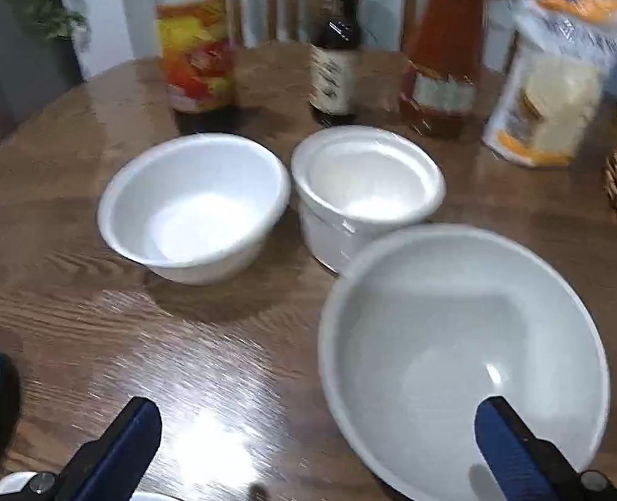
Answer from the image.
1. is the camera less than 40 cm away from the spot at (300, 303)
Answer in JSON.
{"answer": true}
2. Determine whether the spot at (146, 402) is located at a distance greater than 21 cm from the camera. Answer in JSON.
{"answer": false}
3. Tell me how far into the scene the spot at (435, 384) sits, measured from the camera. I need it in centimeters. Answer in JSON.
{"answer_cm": 18.6}
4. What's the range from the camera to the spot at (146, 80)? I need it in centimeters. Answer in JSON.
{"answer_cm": 44.4}
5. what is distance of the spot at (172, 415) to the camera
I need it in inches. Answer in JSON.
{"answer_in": 7.0}
